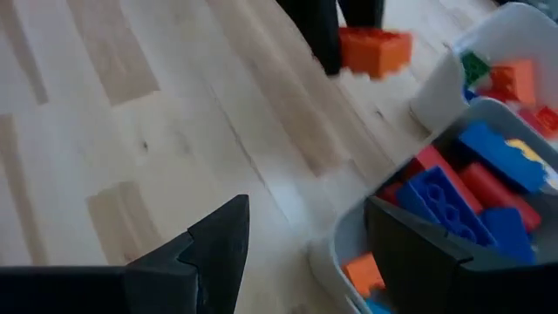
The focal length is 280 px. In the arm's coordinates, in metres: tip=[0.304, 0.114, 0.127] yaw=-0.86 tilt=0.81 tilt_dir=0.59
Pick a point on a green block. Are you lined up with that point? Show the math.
Green block: pixel (477, 69)
Where the gripper would land if lowered vertically: (274, 252)
Offset right in the picture ≈ 0.224 m
Offset up in the picture ≈ 0.200 m
Picture right, in the arm's axes = (cos(yaw), sin(yaw)) = (cos(-0.86), sin(-0.86)) = (0.652, -0.758)
Picture up, in the arm's axes = (-sin(yaw), cos(yaw)) = (0.758, 0.652)
Move = offset right × picture right + offset up × picture up = 0.224 × (0.652, -0.758) + 0.200 × (0.758, 0.652) = (0.298, -0.039) m
Goal = tip + move = (0.304, 0.114) + (0.298, -0.039) = (0.602, 0.075) m
Distance to move = √(0.298² + (-0.039)²) = 0.301 m
Lined up (within 0.02 m)? 0.301 ≥ 0.02, so no
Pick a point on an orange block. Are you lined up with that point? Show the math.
Orange block: pixel (377, 49)
Where the gripper would land if lowered vertically: (274, 252)
Offset right in the picture ≈ 0.049 m
Offset up in the picture ≈ 0.106 m
Picture right, in the arm's axes = (cos(yaw), sin(yaw)) = (cos(-0.86), sin(-0.86)) = (0.652, -0.758)
Picture up, in the arm's axes = (-sin(yaw), cos(yaw)) = (0.758, 0.652)
Move = offset right × picture right + offset up × picture up = 0.049 × (0.652, -0.758) + 0.106 × (0.758, 0.652) = (0.112, 0.032) m
Goal = tip + move = (0.304, 0.114) + (0.112, 0.032) = (0.416, 0.146) m
Distance to move = √(0.112² + 0.032²) = 0.116 m
Lined up (within 0.02 m)? 0.116 ≥ 0.02, so no
